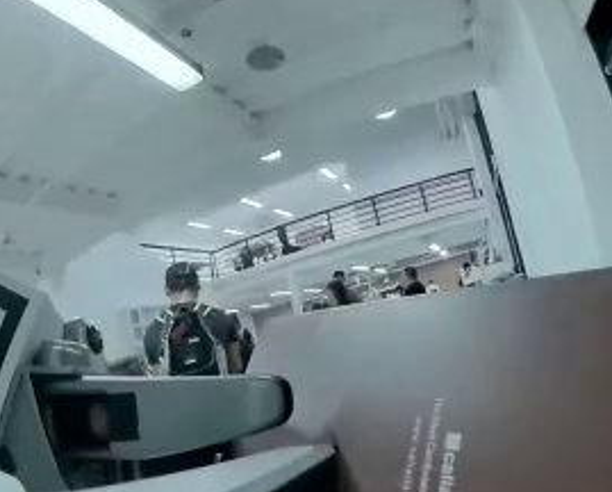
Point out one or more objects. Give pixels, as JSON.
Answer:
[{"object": "book", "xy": [506, 490]}]

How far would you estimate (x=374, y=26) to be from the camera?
203.4 cm

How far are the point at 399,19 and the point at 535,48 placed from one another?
1121mm

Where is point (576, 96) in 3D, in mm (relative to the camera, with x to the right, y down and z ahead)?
(951, -635, 989)

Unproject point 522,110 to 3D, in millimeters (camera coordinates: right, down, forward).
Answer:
(1068, -784, 1542)

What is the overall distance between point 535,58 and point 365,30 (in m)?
1.239

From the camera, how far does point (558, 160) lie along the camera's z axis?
114.0cm

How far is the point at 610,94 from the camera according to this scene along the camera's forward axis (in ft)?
2.986

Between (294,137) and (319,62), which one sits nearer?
(319,62)

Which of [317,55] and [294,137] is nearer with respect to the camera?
[317,55]

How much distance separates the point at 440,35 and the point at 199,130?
6.228ft

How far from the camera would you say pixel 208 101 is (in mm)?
2551

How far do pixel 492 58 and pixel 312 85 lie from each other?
1.303 m

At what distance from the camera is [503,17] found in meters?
1.371

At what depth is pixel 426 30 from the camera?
2.070 m

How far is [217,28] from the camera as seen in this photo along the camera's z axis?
196.3 cm

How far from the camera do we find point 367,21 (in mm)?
1997

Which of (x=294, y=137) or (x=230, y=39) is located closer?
(x=230, y=39)
